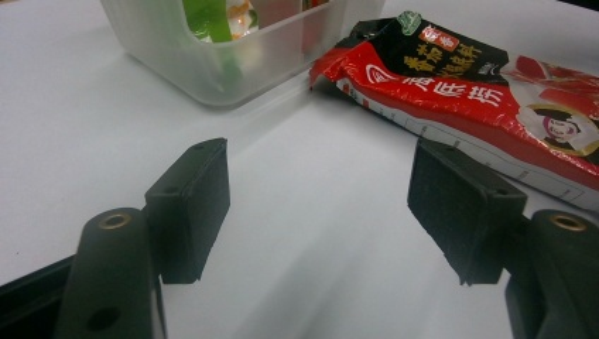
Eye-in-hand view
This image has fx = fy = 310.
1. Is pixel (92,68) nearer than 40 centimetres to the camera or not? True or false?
True.
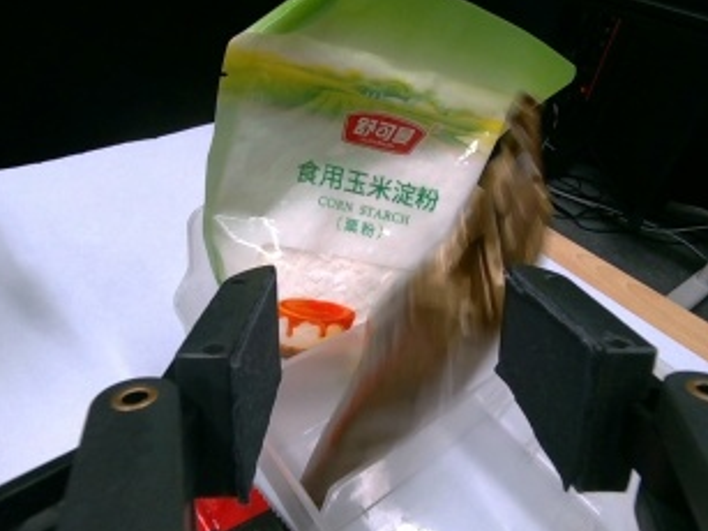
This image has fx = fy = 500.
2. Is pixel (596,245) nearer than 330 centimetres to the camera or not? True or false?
True.
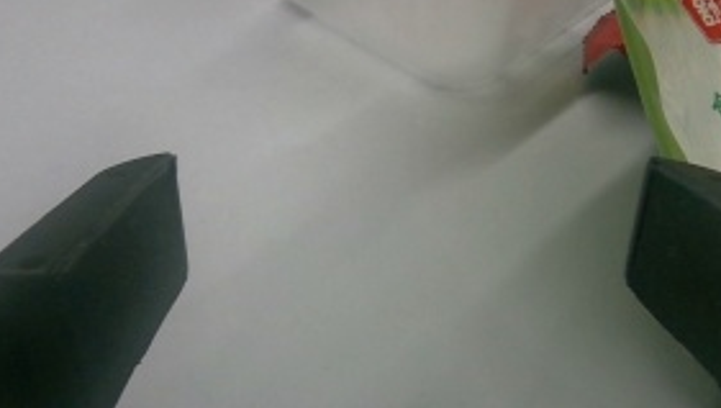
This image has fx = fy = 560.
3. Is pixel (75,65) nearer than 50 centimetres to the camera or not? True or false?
True.
